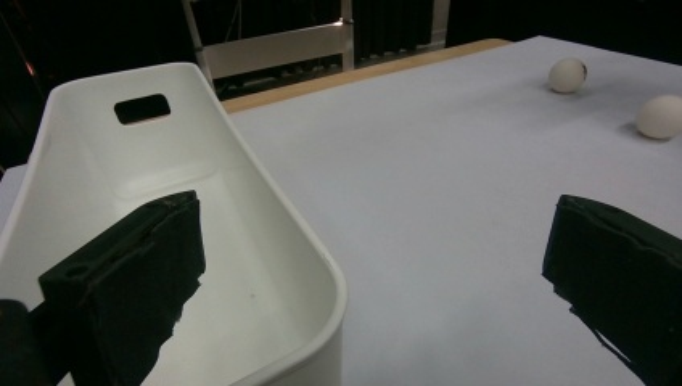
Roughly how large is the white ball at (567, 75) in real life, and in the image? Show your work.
Actual size ≈ 3.9 cm
Edges: (567, 58), (567, 92)
Apparent size = 92 - 58 = 34 px
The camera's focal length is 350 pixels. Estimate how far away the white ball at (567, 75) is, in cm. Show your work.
Depth = focal length × actual size / apparent size = 350 × 3.9 / 34 = 40.1 cm
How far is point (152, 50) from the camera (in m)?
1.540
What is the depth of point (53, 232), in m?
0.157
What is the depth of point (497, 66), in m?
0.518
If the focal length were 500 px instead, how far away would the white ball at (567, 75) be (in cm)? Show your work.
Depth = focal length × actual size / apparent size = 500 × 3.9 / 34 = 57.4 cm
